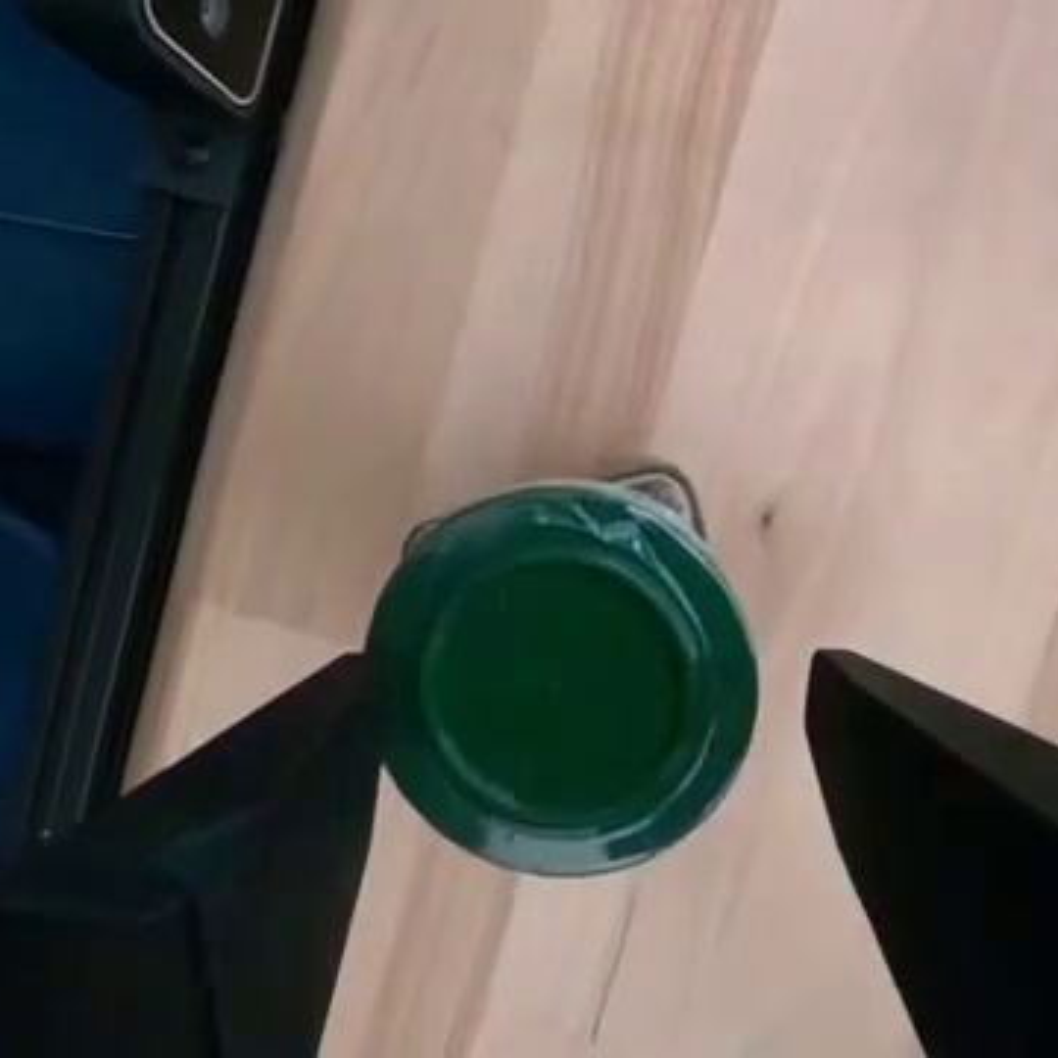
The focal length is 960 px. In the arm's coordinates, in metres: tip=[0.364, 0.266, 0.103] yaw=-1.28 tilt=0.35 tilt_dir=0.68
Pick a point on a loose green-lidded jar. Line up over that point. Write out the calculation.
Loose green-lidded jar: pixel (562, 686)
Where the gripper would land: (607, 692)
Offset right in the image ≈ -0.005 m
Offset up in the image ≈ 0.002 m
Image right, in the arm's axes = (cos(yaw), sin(yaw)) = (cos(-1.28), sin(-1.28)) = (0.287, -0.958)
Image up, in the arm's axes = (-sin(yaw), cos(yaw)) = (0.958, 0.287)
Move = offset right × image right + offset up × image up = -0.005 × (0.287, -0.958) + 0.002 × (0.958, 0.287) = (0.000, 0.005) m
New position = tip + move = (0.364, 0.266) + (0.000, 0.005) = (0.364, 0.271) m
Distance to move = √(0.000² + 0.005²) = 0.005 m
Lined up before the move (within 0.02 m)? 0.005 < 0.02, so yes
